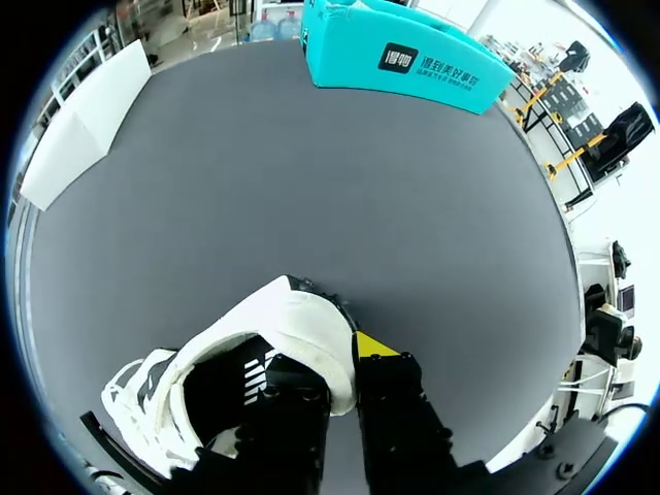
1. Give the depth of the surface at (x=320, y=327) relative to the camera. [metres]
0.092 m.
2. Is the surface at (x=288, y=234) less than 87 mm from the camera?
No.
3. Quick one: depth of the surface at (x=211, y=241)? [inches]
7.5 in.
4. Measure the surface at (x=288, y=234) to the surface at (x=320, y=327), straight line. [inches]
5.4 in.
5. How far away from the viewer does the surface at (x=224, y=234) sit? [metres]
0.196 m.
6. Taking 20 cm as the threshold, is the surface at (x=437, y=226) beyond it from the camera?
Yes.
